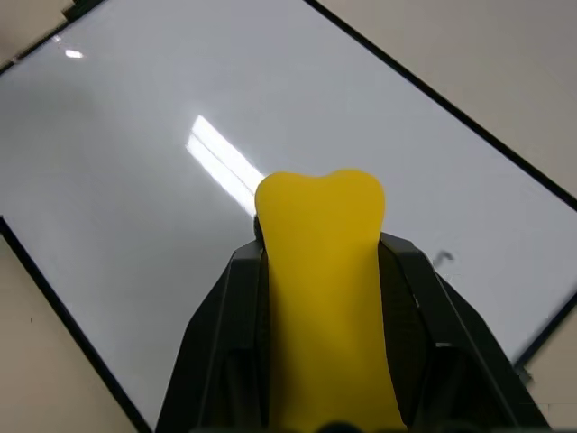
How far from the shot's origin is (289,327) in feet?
0.269

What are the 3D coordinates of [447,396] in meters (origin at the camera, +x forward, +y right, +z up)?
(0.063, 0.029, -0.032)

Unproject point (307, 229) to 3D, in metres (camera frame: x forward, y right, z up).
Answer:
(0.090, 0.006, -0.003)

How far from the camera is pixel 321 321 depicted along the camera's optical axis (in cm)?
8.2

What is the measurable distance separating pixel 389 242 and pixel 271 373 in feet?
0.136

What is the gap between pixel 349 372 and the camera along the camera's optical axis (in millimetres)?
78

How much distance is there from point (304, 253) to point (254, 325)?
29mm

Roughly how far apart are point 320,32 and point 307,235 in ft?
0.489

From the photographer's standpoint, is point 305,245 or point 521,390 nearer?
point 521,390

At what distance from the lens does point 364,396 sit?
77 mm

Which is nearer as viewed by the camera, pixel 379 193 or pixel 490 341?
pixel 490 341

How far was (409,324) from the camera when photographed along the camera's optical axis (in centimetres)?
6.8

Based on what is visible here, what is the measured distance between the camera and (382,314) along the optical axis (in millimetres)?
84

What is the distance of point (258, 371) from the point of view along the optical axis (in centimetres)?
6.2

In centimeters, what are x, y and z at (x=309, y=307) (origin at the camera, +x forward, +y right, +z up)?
(8.3, 0.6, -2.1)

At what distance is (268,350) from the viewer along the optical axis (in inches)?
2.86

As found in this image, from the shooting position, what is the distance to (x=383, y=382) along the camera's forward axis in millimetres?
78

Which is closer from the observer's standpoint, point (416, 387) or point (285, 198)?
point (416, 387)

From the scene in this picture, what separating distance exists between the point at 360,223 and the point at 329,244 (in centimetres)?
1.0
